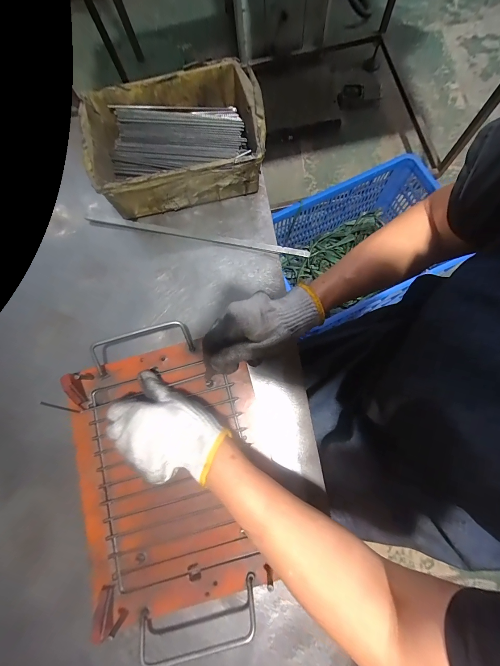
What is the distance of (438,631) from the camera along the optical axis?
17.5cm

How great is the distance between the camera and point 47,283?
17.17 inches

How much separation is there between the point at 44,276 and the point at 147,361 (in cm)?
24.3

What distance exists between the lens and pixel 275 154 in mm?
1292

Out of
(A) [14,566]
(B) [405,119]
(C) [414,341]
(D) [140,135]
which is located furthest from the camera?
(B) [405,119]

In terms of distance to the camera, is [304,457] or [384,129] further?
[384,129]

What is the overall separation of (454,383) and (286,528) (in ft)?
0.637

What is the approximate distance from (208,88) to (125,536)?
63.9 cm

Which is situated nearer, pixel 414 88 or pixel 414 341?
pixel 414 341

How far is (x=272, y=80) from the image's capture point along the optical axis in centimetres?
113.3

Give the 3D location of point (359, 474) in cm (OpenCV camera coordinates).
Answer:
(17.4, 22.5, 42.9)

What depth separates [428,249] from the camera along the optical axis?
306mm

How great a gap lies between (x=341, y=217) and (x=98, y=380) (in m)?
1.040

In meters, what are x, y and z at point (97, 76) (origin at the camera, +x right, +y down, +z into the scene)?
(-0.760, -1.279, 1.343)

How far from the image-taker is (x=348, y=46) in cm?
113.6

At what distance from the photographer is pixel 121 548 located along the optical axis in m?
0.328

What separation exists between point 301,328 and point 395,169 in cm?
91.6

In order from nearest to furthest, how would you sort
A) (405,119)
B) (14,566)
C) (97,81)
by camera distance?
1. (14,566)
2. (405,119)
3. (97,81)

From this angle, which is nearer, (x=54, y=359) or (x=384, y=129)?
(x=54, y=359)

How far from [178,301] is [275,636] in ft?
1.430

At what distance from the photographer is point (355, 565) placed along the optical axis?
21.8 cm

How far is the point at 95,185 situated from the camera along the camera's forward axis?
0.362 m

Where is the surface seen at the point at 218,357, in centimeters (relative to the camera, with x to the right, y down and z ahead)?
(-3.5, 2.8, 30.3)
